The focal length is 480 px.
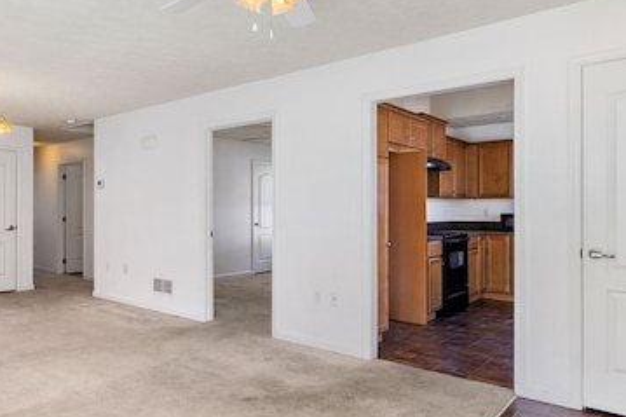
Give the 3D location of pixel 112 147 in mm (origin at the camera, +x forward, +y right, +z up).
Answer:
(6399, -2800, 844)

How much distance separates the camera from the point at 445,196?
7308 millimetres

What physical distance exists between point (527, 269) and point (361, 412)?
148cm

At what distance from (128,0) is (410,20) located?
1878 mm

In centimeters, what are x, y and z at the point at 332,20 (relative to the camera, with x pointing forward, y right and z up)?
(339, 10, 128)

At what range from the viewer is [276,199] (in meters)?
4.75

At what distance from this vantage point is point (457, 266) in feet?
20.1

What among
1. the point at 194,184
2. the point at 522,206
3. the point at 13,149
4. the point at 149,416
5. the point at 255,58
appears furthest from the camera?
the point at 13,149

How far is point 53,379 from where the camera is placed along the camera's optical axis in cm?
335

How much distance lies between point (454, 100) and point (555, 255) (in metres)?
3.49

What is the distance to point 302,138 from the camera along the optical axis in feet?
15.0

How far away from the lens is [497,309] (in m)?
6.36

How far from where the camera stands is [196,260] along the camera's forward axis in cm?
543

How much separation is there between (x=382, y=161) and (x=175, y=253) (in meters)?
2.63

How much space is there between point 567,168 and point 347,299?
6.29 ft

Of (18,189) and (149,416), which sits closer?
(149,416)

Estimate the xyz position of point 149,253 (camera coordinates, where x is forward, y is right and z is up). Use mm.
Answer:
(5962, -2126, -583)

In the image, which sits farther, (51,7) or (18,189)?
(18,189)

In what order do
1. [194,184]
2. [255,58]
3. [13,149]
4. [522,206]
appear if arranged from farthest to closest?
[13,149] > [194,184] > [255,58] > [522,206]

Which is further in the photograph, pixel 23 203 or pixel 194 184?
pixel 23 203

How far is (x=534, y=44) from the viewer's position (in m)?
3.49

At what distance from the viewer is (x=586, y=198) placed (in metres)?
3.33

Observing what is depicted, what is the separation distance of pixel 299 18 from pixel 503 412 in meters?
2.66
